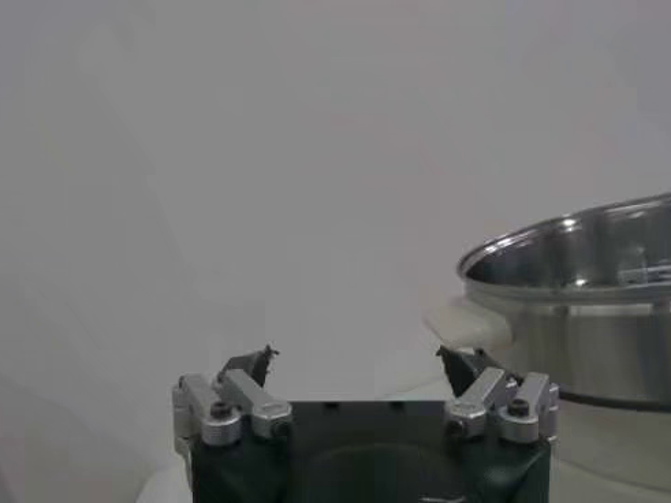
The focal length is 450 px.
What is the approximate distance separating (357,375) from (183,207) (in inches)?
13.60

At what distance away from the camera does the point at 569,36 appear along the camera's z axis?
0.613 meters

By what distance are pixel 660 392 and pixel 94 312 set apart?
63.3cm

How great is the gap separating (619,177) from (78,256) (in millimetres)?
770

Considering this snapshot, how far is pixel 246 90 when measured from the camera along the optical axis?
58.8cm

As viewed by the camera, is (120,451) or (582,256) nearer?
(582,256)

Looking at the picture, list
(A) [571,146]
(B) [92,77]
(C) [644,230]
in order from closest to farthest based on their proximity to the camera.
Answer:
(C) [644,230] → (B) [92,77] → (A) [571,146]

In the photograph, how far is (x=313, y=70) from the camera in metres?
0.591

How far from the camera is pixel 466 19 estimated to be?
0.598m

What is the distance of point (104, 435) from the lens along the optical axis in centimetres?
64.8

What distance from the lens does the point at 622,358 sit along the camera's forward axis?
0.230 meters

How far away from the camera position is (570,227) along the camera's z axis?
0.455 metres

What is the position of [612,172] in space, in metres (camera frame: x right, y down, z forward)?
(0.401, -0.113, 0.648)

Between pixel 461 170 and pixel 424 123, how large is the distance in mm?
83

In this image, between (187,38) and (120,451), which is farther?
(120,451)

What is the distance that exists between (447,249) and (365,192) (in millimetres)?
145

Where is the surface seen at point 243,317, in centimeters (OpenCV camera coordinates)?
(-13.0, 9.4, 63.7)

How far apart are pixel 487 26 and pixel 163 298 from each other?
1.889ft

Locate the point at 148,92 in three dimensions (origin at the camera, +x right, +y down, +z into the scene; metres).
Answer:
(-0.242, -0.205, 0.577)

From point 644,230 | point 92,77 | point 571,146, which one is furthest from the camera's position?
point 571,146

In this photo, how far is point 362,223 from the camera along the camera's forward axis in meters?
0.629

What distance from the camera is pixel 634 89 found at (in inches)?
24.90
